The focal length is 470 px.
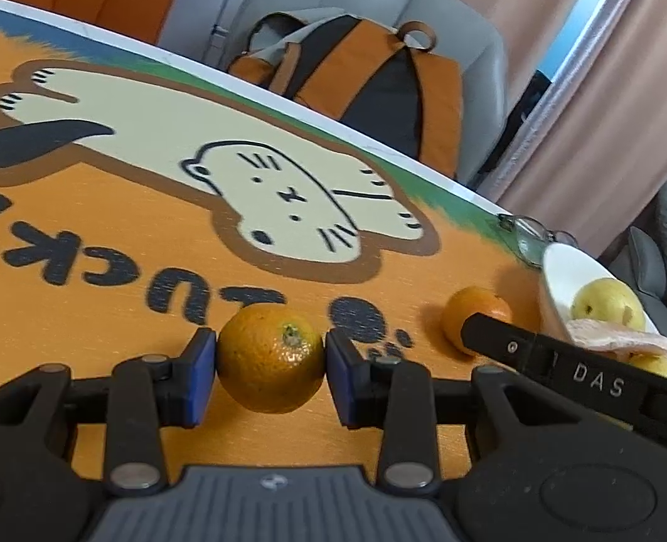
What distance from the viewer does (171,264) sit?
21.5 cm

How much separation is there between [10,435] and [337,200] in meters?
0.28

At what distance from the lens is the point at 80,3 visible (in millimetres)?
676

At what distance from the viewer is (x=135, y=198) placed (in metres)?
0.23

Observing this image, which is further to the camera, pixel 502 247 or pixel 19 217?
pixel 502 247

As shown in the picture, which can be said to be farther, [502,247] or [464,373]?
[502,247]

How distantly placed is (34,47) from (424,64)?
55.3 centimetres

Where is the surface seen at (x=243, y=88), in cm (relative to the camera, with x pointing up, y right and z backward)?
(16.2, -7.8, -38.7)

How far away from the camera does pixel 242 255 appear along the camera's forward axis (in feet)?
0.80

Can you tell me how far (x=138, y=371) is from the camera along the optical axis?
3.63 inches

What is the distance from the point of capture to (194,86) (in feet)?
1.14

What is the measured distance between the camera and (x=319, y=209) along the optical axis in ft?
1.01

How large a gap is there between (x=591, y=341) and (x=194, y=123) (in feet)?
1.03

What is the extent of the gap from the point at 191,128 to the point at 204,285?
0.14m

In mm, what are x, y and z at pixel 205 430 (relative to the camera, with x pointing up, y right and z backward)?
(-62, -48, -168)

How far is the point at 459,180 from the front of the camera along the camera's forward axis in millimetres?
734
